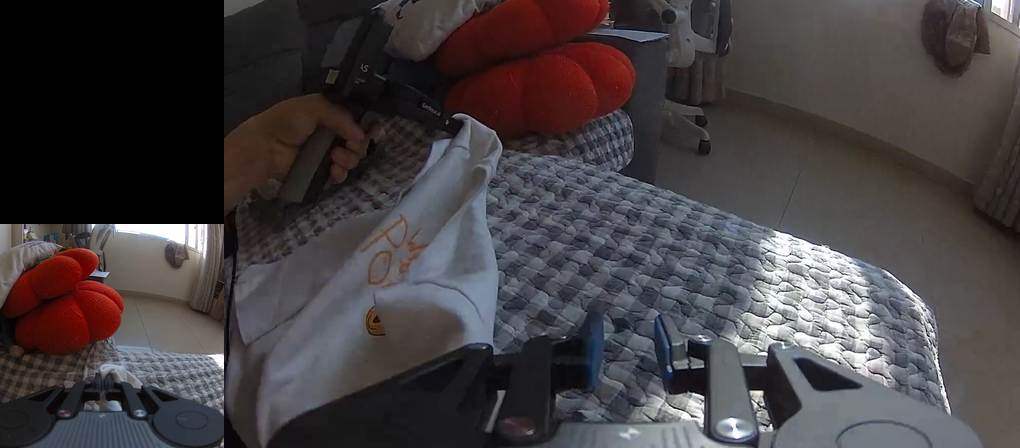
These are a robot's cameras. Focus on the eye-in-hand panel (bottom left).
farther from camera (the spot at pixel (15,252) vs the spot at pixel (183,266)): The spot at pixel (183,266)
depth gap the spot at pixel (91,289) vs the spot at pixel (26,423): 12.8 inches
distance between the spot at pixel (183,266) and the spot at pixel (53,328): 89.8 inches
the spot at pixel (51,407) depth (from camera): 2.4 inches
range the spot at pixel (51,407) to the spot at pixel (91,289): 14.0 inches
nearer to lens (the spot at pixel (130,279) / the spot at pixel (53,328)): The spot at pixel (53,328)
